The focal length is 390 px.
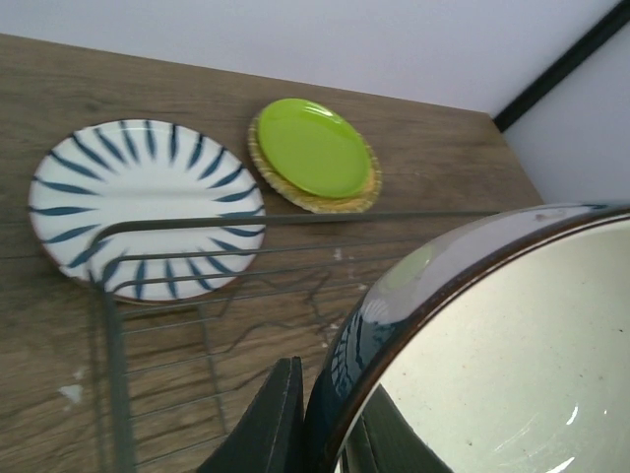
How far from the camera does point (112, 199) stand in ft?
1.149

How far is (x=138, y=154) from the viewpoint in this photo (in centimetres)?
38.3

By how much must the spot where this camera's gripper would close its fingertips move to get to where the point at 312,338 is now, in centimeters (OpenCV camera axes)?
(-0.7, 6.1, 27.9)

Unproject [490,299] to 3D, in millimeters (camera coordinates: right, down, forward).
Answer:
(48, 16, 107)

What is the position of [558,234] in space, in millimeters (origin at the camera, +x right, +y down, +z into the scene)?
(43, -1, 69)

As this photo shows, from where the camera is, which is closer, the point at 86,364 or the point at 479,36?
the point at 86,364

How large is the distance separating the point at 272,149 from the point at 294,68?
0.179 m

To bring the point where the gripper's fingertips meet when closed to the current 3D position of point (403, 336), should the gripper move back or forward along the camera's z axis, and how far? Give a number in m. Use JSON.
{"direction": "back", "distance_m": 0.026}

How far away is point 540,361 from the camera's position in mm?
114

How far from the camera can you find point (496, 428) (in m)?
0.117

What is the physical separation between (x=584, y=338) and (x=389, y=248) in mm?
371

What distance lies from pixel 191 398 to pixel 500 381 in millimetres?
257

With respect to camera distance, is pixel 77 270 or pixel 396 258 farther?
pixel 396 258

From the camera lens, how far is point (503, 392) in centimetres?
11.6

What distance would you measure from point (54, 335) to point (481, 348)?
0.986 ft

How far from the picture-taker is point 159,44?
459 millimetres

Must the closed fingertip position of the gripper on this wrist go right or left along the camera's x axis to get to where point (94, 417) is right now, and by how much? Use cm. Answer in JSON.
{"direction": "left", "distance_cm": 15.9}

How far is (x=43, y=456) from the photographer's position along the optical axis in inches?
9.77

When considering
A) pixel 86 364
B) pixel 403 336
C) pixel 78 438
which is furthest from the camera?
pixel 86 364

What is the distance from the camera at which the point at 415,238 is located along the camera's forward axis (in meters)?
0.511

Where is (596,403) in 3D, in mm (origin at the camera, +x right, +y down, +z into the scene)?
(83, 49, 114)

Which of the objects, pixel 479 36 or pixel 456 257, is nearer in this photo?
pixel 456 257

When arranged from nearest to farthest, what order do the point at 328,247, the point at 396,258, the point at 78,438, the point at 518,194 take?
the point at 78,438, the point at 328,247, the point at 396,258, the point at 518,194

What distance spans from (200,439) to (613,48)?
33.77 inches

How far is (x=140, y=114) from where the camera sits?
41.8cm

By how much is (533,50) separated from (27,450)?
0.862m

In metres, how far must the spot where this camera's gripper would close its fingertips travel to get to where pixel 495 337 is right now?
0.054
